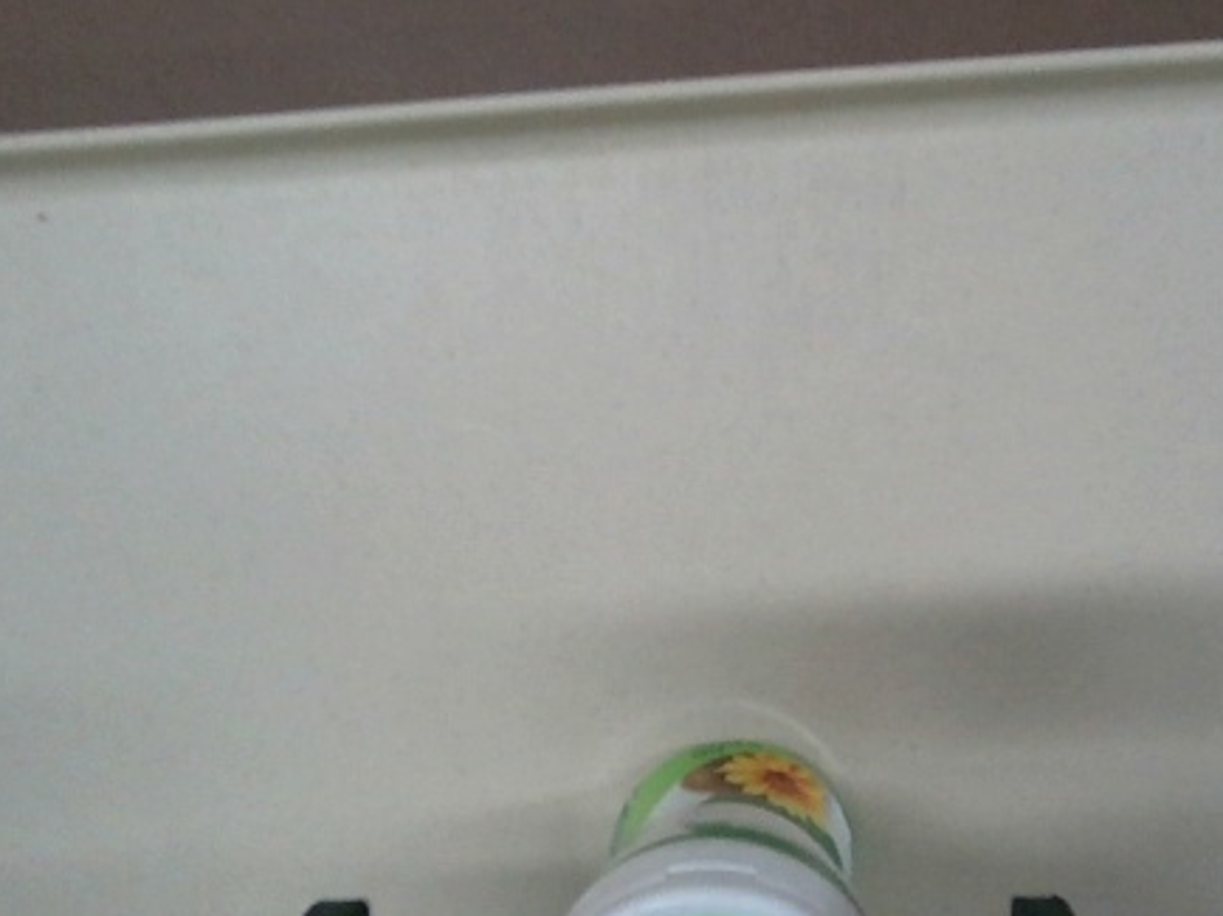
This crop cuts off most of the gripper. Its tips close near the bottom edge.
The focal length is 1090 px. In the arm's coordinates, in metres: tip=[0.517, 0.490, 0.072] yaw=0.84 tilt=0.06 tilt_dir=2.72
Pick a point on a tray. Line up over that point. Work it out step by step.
Tray: pixel (1131, 441)
Going straight down, the gripper lands at: (697, 907)
Offset right in the picture ≈ 0.086 m
Offset up in the picture ≈ 0.066 m
Picture right, in the arm's axes = (cos(yaw), sin(yaw)) = (cos(0.84), sin(0.84)) = (0.667, 0.745)
Picture up, in the arm's axes = (-sin(yaw), cos(yaw)) = (-0.745, 0.667)
Move = offset right × picture right + offset up × picture up = 0.086 × (0.667, 0.745) + 0.066 × (-0.745, 0.667) = (0.008, 0.108) m
Goal = tip + move = (0.517, 0.490) + (0.008, 0.108) = (0.525, 0.598) m
Distance to move = √(0.008² + 0.108²) = 0.108 m
Lined up before moving (within 0.02 m)? 0.108 ≥ 0.02, so no
